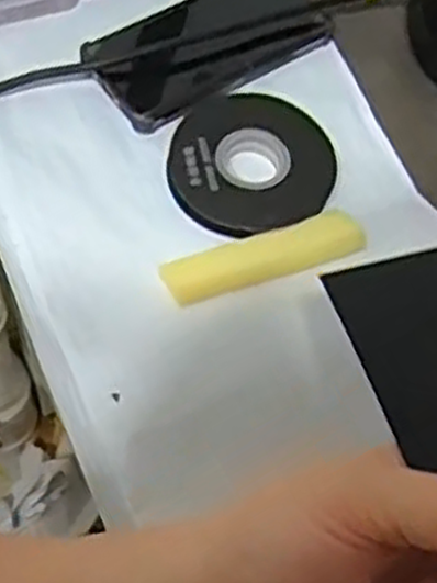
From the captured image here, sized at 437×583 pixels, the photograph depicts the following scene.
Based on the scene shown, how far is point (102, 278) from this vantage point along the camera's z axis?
0.514 meters

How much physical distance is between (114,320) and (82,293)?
0.082 ft

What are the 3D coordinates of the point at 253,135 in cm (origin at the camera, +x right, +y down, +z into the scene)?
(2.2, -9.8, 57.9)

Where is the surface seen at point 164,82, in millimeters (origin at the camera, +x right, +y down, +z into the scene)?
(-37, -137, 601)

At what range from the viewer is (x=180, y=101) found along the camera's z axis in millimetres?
593

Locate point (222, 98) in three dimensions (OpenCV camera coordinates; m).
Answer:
(0.002, -0.127, 0.603)

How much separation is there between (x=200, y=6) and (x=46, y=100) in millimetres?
132

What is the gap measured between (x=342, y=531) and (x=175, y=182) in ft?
1.219

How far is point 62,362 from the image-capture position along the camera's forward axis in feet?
1.617

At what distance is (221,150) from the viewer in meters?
0.572

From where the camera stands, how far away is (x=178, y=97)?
1.951 feet

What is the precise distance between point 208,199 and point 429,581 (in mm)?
348

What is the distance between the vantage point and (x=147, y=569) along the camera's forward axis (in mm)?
257

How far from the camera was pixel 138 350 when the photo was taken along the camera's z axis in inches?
19.60

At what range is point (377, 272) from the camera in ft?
1.235

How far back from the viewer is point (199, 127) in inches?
22.89

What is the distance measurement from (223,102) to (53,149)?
4.65 inches
